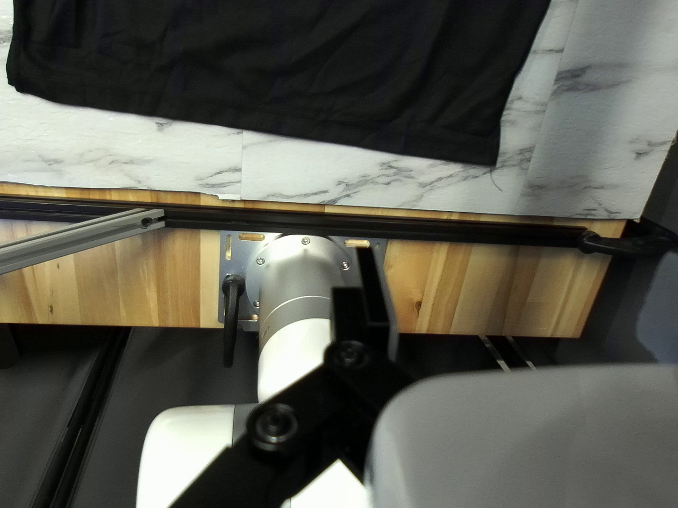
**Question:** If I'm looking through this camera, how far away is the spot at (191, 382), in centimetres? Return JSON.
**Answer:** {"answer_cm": 56.7}

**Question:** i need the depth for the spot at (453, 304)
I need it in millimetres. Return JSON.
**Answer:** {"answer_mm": 627}

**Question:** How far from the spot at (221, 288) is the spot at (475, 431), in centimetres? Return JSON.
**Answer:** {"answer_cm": 52.0}

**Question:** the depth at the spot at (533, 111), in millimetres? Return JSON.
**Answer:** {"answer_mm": 524}

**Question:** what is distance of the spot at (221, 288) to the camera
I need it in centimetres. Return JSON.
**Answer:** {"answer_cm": 56.8}

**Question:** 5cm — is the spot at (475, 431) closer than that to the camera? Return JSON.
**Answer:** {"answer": false}

